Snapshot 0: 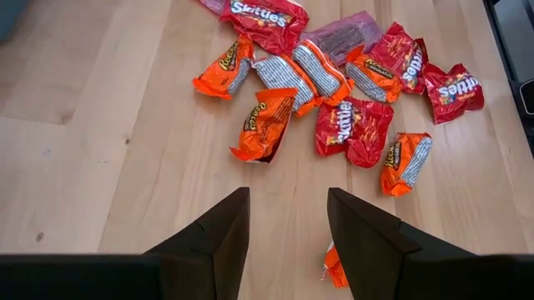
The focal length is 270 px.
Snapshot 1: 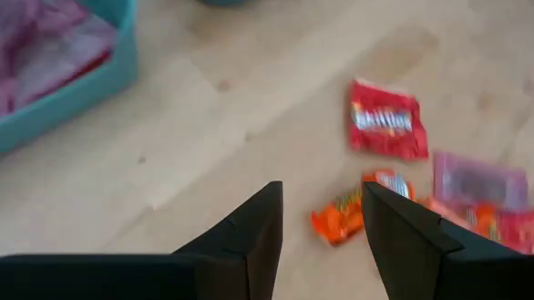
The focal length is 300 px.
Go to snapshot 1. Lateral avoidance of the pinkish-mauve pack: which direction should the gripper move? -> left
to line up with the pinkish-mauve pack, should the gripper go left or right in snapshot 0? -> right
